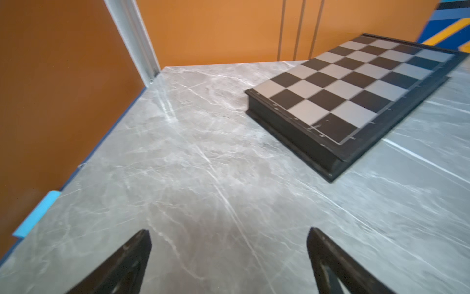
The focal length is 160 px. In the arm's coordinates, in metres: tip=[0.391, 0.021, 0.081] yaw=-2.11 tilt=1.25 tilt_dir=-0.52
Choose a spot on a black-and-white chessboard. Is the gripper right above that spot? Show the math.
Black-and-white chessboard: at (343, 97)
Going straight down, the gripper lands at: (236, 263)
Error right in the image ≈ 0.148 m
Error up in the image ≈ 0.161 m
Image right, in the arm's axes = (cos(yaw), sin(yaw)) = (cos(-2.11), sin(-2.11)) = (-0.513, -0.858)
Image up, in the arm's axes = (-sin(yaw), cos(yaw)) = (0.858, -0.513)
Move = error right × image right + error up × image up = 0.148 × (-0.513, -0.858) + 0.161 × (0.858, -0.513) = (0.062, -0.210) m
Target = tip + move = (0.391, 0.021) + (0.062, -0.210) = (0.453, -0.189) m
Distance to move = √(0.062² + (-0.210)²) = 0.219 m
Lined up (within 0.02 m)? 0.219 ≥ 0.02, so no
